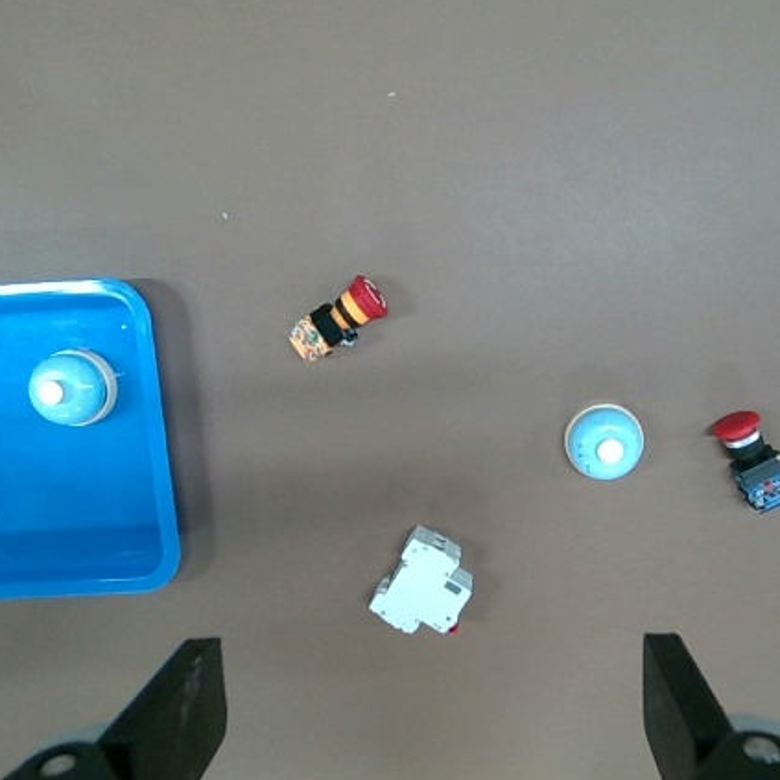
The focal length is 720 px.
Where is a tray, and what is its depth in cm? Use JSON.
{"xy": [52, 508], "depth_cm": 62.1}
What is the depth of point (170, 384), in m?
0.605
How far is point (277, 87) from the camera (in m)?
0.567
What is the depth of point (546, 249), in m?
0.581
